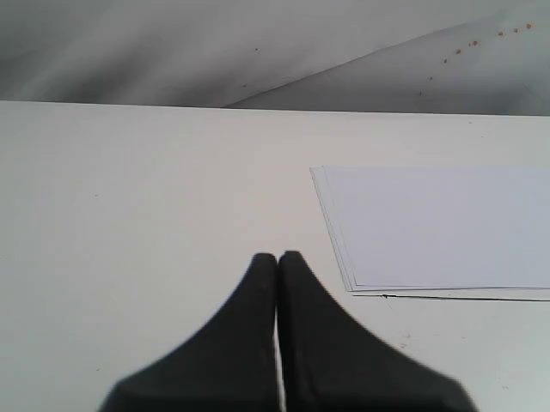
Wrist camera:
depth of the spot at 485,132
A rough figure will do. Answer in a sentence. The depth is 26 in.
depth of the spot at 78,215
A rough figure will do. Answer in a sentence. The depth is 17 in.
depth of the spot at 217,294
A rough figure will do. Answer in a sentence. The depth is 14 in.
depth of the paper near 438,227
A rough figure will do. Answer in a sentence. The depth is 18 in.
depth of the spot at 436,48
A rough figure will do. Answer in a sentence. The depth is 29 in.
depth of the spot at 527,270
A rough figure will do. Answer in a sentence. The depth is 16 in.
